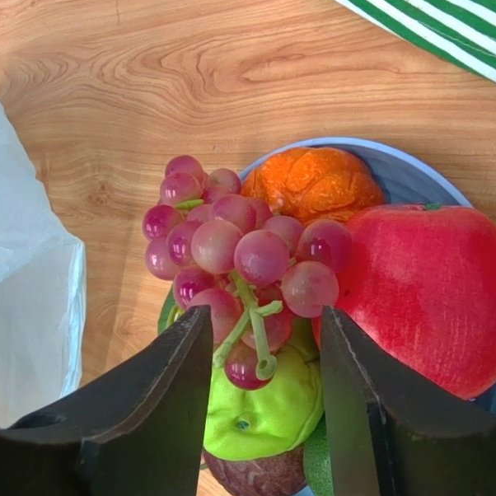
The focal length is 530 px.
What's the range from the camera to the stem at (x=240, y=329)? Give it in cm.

around 17.0 cm

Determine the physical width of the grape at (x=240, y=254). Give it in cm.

around 1.7 cm

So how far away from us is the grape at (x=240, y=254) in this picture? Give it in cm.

around 16.7 cm

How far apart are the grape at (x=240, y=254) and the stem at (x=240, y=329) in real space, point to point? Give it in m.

around 0.024 m

